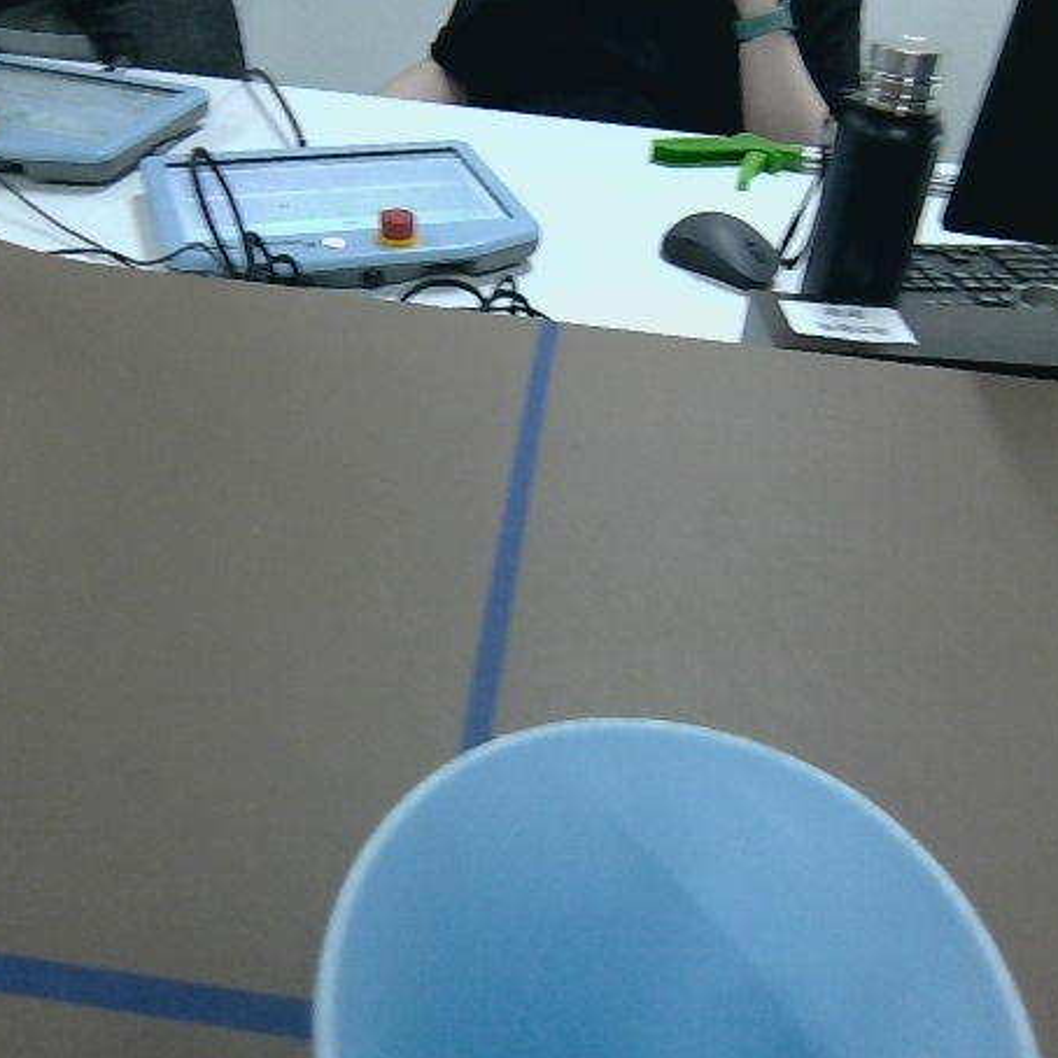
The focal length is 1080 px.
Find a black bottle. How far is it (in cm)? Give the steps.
Pixel: (879, 173)
Endpoints: (830, 158), (927, 184)
Size in the image = sqrt((927 - 830)**2 + (184 - 158)**2) = 100 px
Real size ~ 6.5 cm
Distance = focal length * real size / size in the image = 1080 * 6.5 / 100 = 70.2 cm
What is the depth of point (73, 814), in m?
0.325
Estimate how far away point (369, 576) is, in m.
0.420
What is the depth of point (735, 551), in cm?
45.0
